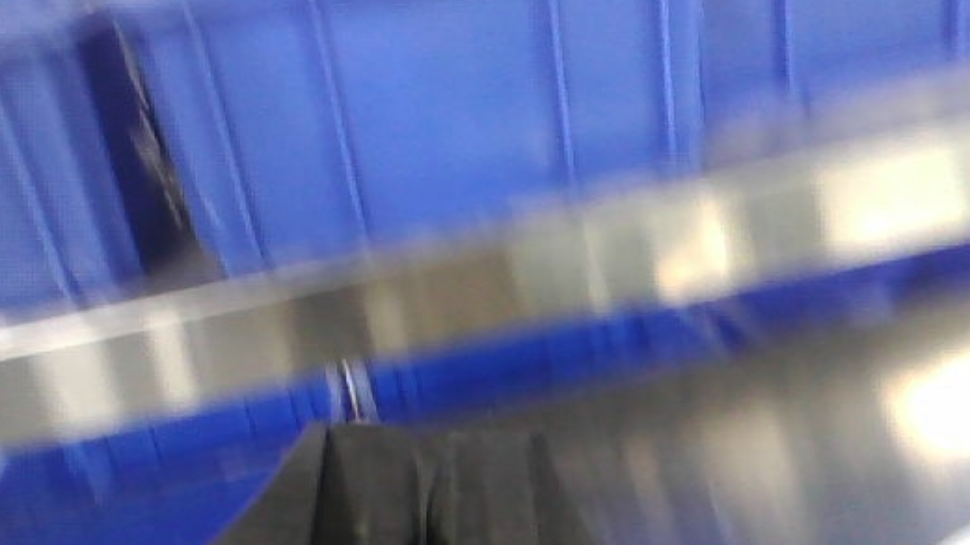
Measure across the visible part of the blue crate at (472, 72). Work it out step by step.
True span ≈ 31.9 cm
Opposite edges: (165, 133), (696, 28)
Span in the image = √((696 − 165)² + (133 − 28)²) = 541 px
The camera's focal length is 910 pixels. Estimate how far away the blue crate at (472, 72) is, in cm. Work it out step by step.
Distance from the camera = focal length × true span ÷ span in the image = 910 × 31.9 ÷ 541 = 53.7 cm
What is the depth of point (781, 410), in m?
0.489
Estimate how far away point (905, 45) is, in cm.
67.2
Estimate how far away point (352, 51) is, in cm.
52.0
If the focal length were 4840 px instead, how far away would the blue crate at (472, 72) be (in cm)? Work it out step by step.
Distance from the camera = focal length × true span ÷ span in the image = 4840 × 31.9 ÷ 541 = 285.4 cm
